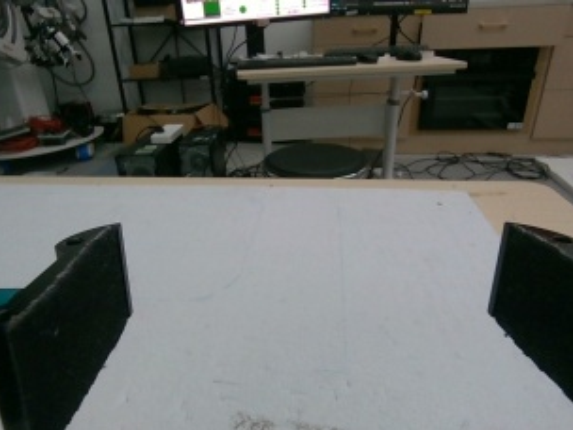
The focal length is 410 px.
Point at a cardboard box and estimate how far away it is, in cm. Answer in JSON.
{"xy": [195, 115], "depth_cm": 256.7}
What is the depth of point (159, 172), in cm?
165.4
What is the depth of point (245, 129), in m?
2.946
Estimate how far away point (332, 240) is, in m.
0.333
